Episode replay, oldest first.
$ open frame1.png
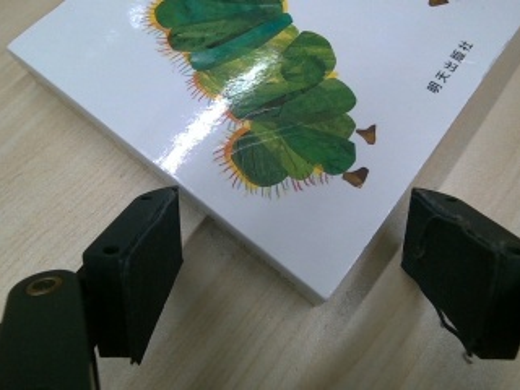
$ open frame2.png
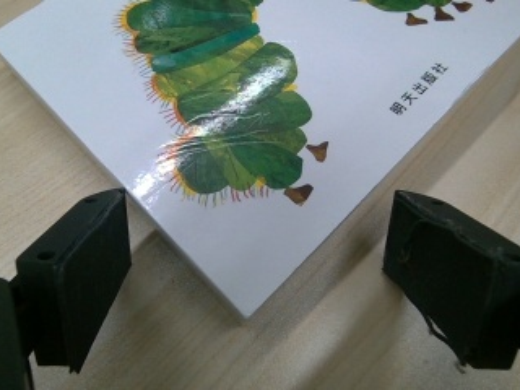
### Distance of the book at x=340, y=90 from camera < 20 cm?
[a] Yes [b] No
a

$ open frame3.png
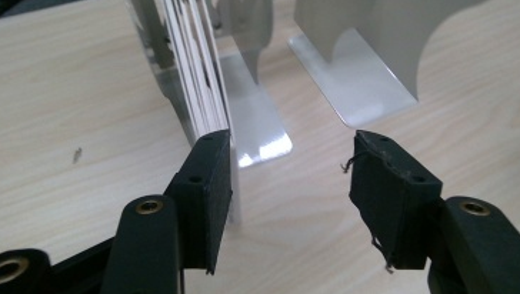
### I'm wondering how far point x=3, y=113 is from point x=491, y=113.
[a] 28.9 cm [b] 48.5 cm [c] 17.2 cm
b

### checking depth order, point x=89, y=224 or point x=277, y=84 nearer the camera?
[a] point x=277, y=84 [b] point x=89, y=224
b

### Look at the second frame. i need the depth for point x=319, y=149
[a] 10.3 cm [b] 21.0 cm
a

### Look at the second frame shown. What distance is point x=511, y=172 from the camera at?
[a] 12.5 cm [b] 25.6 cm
a

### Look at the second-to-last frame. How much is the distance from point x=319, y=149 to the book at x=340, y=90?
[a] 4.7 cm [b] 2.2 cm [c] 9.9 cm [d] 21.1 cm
b

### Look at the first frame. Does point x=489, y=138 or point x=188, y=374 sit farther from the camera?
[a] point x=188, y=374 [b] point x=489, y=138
b

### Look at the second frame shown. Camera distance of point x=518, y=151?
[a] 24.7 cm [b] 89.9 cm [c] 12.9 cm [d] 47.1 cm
c

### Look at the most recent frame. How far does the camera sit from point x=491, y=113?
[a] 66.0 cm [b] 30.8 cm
b

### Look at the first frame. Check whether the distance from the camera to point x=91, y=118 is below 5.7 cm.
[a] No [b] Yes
a

